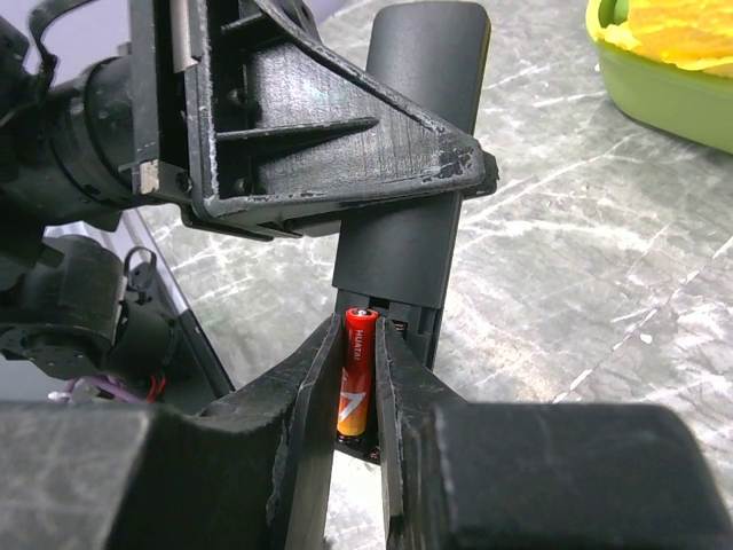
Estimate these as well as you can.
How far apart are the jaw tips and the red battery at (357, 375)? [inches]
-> 0.6 inches
